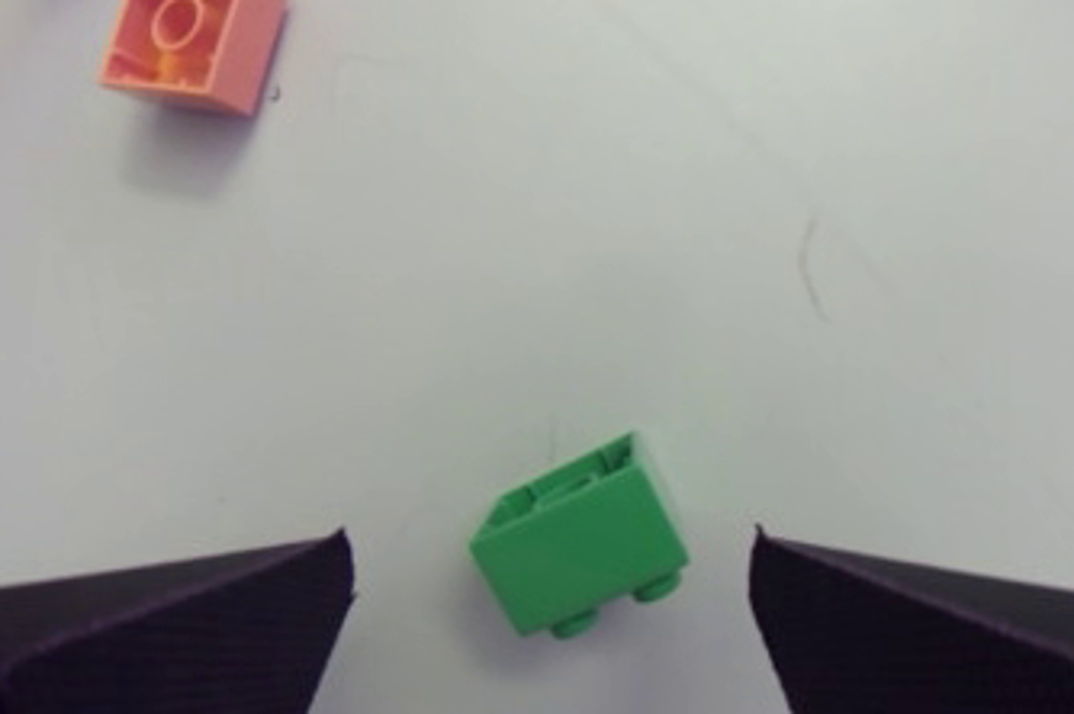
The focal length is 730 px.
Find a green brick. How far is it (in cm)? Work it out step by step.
Position in the image: (580, 538)
Edges: (488, 586), (664, 505)
Size in pixels = sqrt((664 - 488)^2 + (586 - 505)^2) = 194 px
Actual size ≈ 3.2 cm
Depth = focal length * actual size / size in pixels = 730 * 3.2 / 194 = 12.0 cm
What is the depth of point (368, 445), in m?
0.150
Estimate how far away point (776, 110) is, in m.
0.136
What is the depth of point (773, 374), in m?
0.141
